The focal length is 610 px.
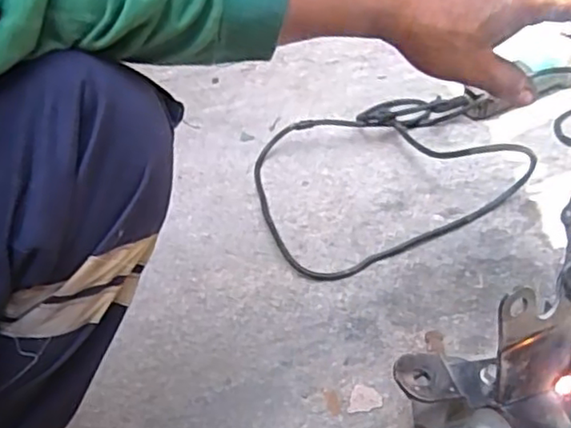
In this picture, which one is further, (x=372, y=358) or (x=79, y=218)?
(x=372, y=358)

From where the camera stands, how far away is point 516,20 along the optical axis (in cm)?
40.7

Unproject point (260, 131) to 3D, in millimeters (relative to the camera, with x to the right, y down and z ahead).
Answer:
(-41, -131, 1080)

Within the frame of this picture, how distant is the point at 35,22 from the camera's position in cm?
33.7

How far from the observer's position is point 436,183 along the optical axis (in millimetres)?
896

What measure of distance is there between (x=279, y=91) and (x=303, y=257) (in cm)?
48.6

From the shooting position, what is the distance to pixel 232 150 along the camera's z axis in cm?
104.5

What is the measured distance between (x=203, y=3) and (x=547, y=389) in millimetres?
371

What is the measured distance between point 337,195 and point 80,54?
0.572 meters

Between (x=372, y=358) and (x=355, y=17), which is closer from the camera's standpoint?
(x=355, y=17)

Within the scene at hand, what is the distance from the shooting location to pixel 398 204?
86.8 cm

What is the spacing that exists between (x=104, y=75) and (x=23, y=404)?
22.6 centimetres

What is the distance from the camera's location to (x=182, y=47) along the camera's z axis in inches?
14.98

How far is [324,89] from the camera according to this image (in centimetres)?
118.9

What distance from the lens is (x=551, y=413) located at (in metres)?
0.455

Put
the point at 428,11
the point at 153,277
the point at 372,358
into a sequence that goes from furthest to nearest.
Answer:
the point at 153,277, the point at 372,358, the point at 428,11

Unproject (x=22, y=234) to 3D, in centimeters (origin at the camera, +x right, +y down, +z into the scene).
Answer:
(-14.2, 1.3, 33.7)

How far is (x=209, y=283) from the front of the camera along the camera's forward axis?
2.557 feet

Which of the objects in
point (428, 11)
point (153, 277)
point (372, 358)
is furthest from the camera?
point (153, 277)

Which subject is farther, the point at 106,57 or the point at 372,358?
the point at 372,358

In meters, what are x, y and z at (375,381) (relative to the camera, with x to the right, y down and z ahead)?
(0.093, 0.176, 0.618)

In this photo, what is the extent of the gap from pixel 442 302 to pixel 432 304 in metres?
0.012

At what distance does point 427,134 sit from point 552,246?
32.2cm
